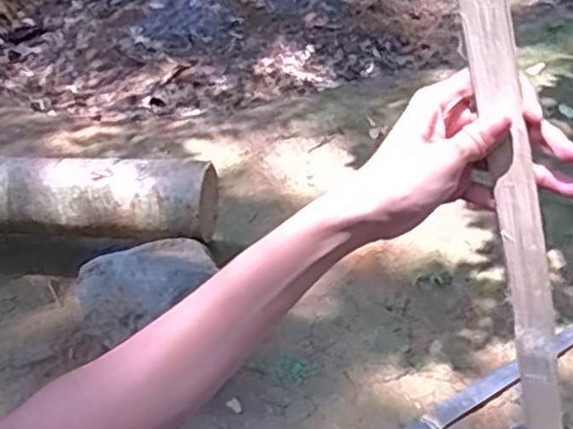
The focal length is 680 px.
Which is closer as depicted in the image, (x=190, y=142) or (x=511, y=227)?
(x=511, y=227)

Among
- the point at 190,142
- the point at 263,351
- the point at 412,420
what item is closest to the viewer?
the point at 412,420

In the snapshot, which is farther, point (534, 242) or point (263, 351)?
point (263, 351)

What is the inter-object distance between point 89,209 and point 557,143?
1.06m

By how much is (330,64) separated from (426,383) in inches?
64.76

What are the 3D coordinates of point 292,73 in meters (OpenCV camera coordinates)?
(0.021, -0.506, 2.482)

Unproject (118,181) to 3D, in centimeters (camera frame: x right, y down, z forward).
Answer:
(-32.8, -6.3, 132.0)

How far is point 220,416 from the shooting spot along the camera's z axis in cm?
111.4

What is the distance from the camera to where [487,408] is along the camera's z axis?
43.89 inches

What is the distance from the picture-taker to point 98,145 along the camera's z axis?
202.6 centimetres

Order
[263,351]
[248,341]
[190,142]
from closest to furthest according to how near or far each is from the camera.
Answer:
[248,341]
[263,351]
[190,142]

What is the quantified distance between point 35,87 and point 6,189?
55.29 inches

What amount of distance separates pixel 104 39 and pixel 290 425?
7.019 ft

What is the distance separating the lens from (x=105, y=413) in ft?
1.28

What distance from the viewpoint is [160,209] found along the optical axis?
1.30m

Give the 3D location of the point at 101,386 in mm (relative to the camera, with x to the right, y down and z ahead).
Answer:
(-111, 103, 398)

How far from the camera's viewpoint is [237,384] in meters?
1.18

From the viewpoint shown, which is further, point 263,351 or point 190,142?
point 190,142

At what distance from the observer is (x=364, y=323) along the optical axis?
1.30 meters

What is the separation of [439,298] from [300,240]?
1.02 m

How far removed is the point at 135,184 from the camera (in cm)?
131.5

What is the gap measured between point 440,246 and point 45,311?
848 mm

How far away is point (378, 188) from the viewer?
0.40 metres
